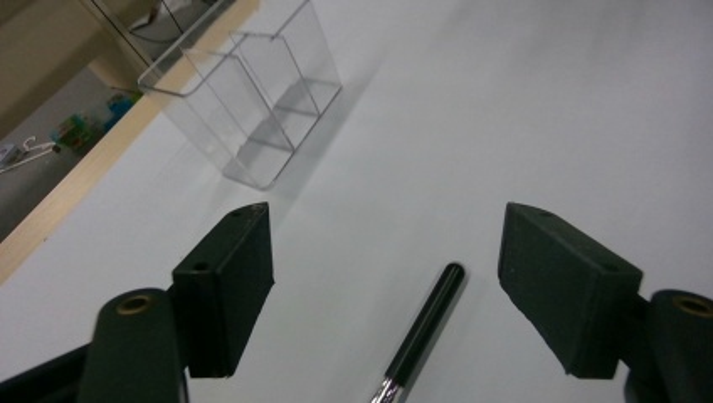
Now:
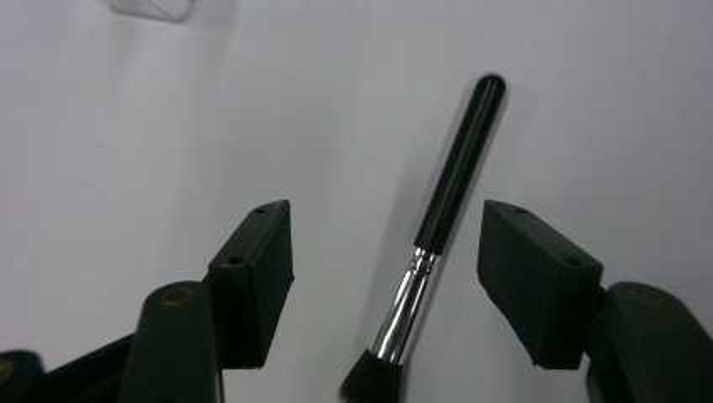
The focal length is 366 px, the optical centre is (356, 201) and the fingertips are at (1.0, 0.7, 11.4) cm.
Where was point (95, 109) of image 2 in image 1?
[185, 232]
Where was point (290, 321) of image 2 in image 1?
out of view
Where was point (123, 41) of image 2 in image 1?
[222, 195]
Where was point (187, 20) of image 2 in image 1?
[269, 189]
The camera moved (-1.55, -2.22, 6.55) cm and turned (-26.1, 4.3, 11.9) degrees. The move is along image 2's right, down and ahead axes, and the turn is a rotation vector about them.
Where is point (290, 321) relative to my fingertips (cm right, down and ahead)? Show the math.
In image 1: out of view, so can't triangulate
Depth ≈ 16.8 cm
Right of the camera = (x - centre x) * depth / focal length = (290 - 356) * 16.8 / 366 = -3.0 cm
Down from the camera = (y - centre y) * depth / focal length = (321 - 201) * 16.8 / 366 = 5.5 cm
Offset = (right, down, depth) - fingertips = (-3.0, 5.5, 16.8) - (1.0, 0.7, 11.4) = (-4.0, 4.8, 5.4) cm
Would the fingertips close on that exact spot? no
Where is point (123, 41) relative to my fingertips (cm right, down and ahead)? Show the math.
In image 1: (222, 195)
Lens distortion: small, but the parallax is too slight for a reliable depth
Depth ≈ 20.5 cm
Right of the camera ≈ -13.2 cm
Down from the camera ≈ -9.1 cm
Offset = (right, down, depth) - fingertips = (-13.2, -9.1, 20.5) - (1.0, 0.7, 11.4) = (-14.2, -9.8, 9.1) cm
Would the fingertips close on that exact spot? no
